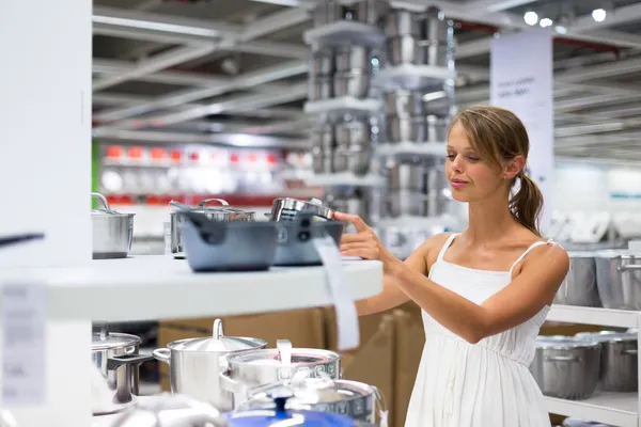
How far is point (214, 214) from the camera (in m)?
1.75
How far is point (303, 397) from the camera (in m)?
1.33
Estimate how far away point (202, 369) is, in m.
1.72
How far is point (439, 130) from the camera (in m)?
6.00
